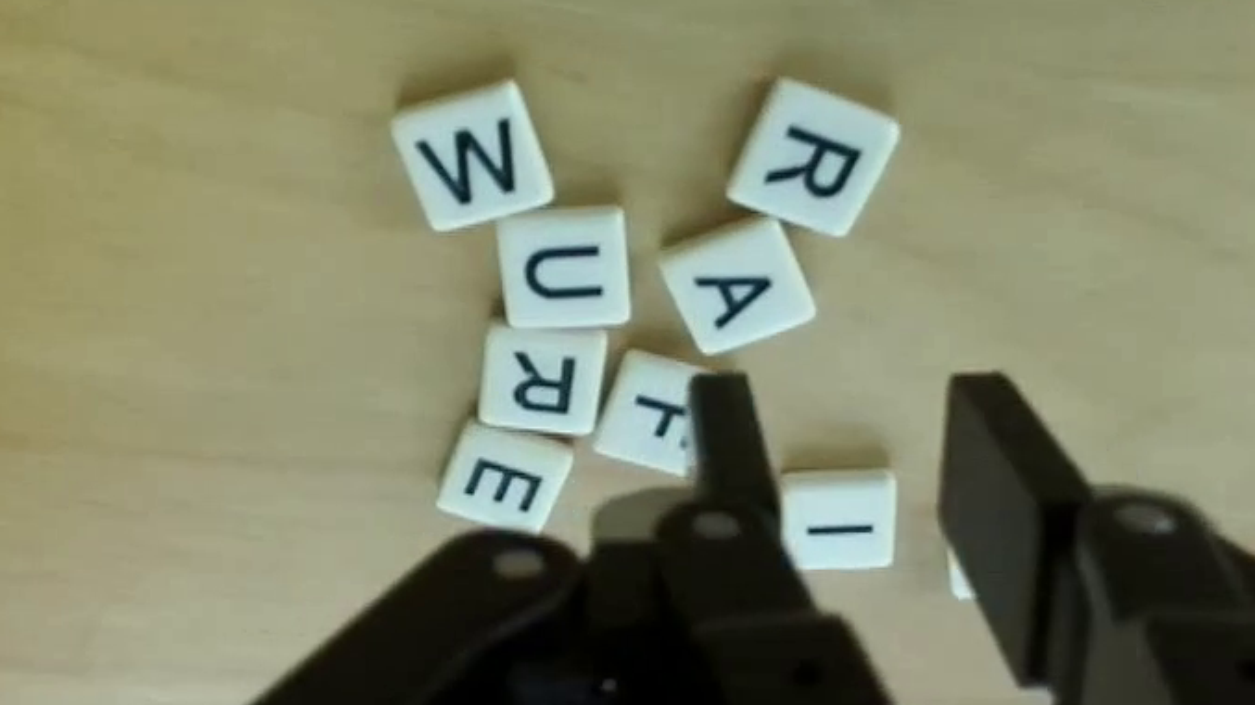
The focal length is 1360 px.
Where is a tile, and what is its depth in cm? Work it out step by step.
Pixel: (820, 145)
Edge pixels: (752, 135), (876, 185)
Size in pixels = √((876 − 752)² + (185 − 135)²) = 134 px
True size ≈ 1.9 cm
Distance from the camera = focal length × true size / size in pixels = 1360 × 1.9 / 134 = 19.3 cm
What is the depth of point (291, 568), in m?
0.24
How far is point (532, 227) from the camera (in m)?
0.20
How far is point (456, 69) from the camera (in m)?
0.19
